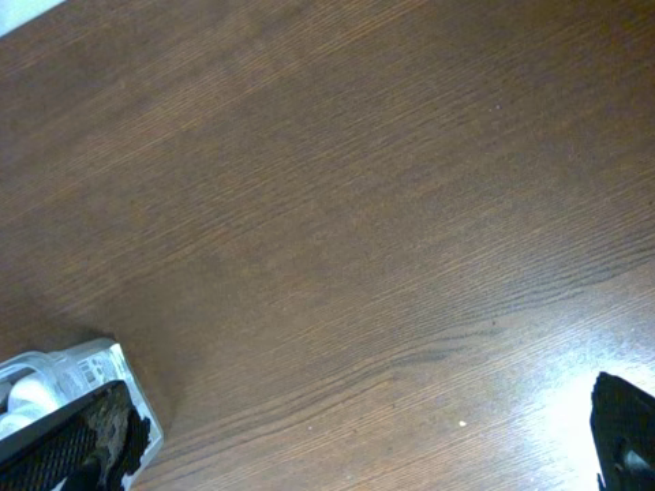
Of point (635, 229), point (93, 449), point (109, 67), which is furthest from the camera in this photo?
point (109, 67)

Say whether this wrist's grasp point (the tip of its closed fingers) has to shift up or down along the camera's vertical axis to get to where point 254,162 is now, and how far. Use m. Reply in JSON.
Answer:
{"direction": "up", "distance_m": 0.105}

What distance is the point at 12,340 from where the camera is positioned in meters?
0.411

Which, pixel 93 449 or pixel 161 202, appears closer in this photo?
pixel 93 449

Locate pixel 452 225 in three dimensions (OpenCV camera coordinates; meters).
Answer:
(0.105, -0.017, 0.368)

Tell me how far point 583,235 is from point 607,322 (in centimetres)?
7.6

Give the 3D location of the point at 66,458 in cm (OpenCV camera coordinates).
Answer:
(-4.1, 3.4, 7.1)

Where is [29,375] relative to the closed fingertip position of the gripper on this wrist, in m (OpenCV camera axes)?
(-0.205, 0.054, 0.210)

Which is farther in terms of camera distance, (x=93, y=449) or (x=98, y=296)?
(x=98, y=296)

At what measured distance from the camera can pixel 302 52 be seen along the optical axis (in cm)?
37.5

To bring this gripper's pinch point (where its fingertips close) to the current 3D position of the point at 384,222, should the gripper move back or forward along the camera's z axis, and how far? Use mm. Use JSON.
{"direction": "forward", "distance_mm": 279}

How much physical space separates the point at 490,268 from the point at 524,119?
12.7 centimetres

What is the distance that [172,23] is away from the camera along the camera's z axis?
385 mm

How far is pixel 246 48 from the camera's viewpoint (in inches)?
14.95

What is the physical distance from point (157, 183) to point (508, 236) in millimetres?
304

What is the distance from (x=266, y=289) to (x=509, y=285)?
206mm

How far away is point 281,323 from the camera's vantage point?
1.266 feet

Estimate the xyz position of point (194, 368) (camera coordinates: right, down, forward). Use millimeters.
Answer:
(-117, 109, 395)

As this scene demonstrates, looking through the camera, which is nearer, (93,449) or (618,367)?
(93,449)

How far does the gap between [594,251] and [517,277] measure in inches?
2.61

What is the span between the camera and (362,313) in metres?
0.379

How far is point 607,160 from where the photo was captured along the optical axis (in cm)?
35.3

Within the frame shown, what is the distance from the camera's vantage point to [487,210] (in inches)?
14.35

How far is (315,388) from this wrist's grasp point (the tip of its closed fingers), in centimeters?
30.4

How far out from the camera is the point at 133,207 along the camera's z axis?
395 millimetres

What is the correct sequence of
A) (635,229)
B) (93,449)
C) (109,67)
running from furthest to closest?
(109,67)
(635,229)
(93,449)

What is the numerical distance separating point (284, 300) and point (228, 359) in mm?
72
